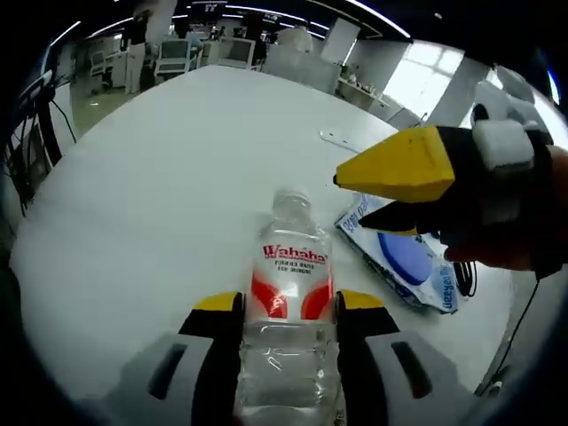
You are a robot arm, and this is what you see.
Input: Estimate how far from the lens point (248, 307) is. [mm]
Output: 87 millimeters
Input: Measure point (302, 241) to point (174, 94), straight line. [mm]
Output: 446 millimeters
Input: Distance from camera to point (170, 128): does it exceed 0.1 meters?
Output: Yes
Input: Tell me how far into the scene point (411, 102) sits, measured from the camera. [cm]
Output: 264.3 centimeters
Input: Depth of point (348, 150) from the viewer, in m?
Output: 0.360 meters
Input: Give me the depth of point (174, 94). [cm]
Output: 30.9 centimeters
